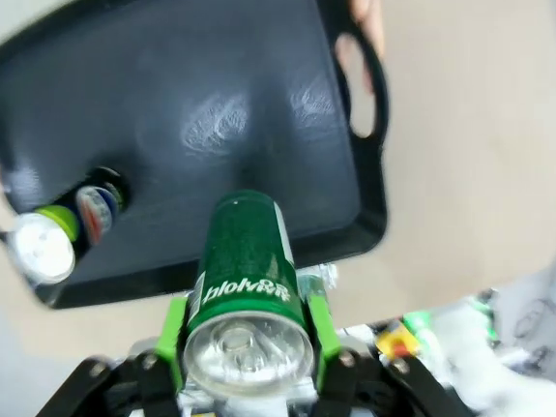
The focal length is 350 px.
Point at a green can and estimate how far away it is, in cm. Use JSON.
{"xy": [248, 348], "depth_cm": 11.4}
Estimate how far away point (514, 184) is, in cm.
46.6
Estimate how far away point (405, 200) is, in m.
0.48
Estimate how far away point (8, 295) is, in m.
0.60
